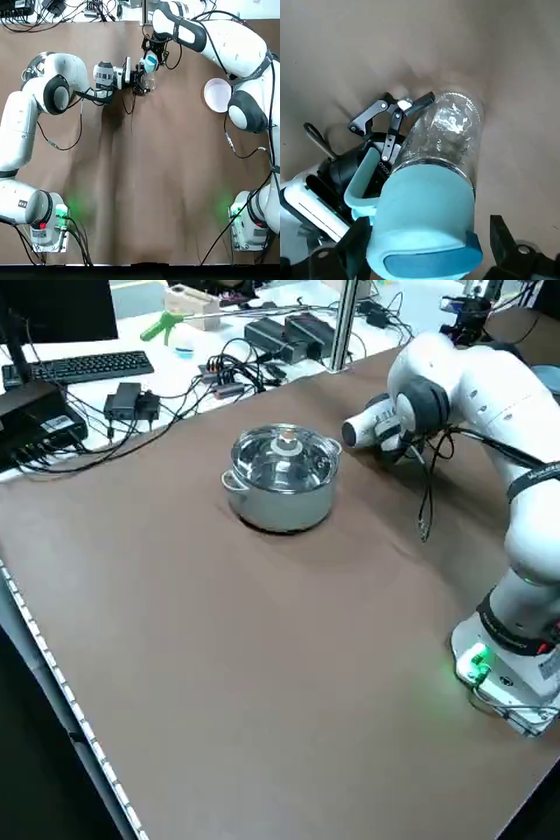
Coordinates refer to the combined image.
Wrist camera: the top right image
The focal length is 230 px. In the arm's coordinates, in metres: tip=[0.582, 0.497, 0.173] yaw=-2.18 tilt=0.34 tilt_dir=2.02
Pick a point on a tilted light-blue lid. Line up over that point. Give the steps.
Tilted light-blue lid: at (422, 215)
Where the gripper would land: (431, 220)
Offset right in the picture ≈ 0.003 m
Offset up in the picture ≈ 0.030 m
Picture right, in the arm's axes = (cos(yaw), sin(yaw)) = (cos(-2.18), sin(-2.18)) = (-0.572, -0.820)
Picture up, in the arm's axes = (-sin(yaw), cos(yaw)) = (0.820, -0.572)
Move = offset right × picture right + offset up × picture up = 0.003 × (-0.572, -0.820) + 0.030 × (0.820, -0.572) = (0.023, -0.020) m
Goal = tip + move = (0.582, 0.497) + (0.023, -0.020) = (0.605, 0.477) m
Distance to move = √(0.023² + (-0.020)²) = 0.030 m
Lined up before the move (within 0.02 m)? 0.030 ≥ 0.02, so no
